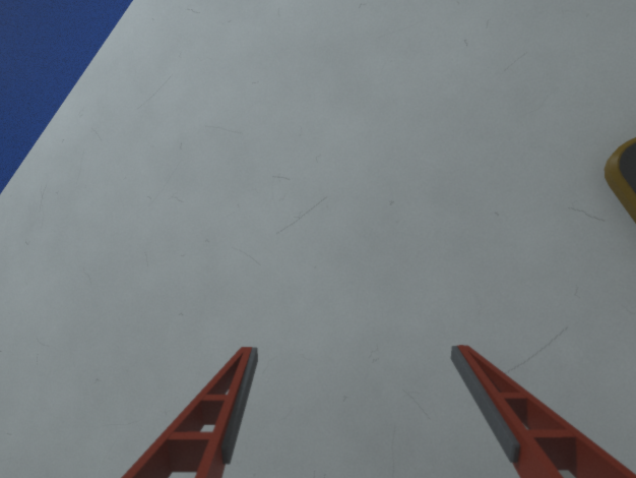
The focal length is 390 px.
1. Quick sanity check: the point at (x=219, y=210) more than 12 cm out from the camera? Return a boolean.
true
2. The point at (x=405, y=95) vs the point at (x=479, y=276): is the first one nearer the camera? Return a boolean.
false
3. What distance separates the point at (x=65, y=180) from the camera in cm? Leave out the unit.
21.8
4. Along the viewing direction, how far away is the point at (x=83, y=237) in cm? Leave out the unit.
20.4
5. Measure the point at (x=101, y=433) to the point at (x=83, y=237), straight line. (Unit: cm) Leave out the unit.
9.7
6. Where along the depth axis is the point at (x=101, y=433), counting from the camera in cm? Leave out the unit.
17.6
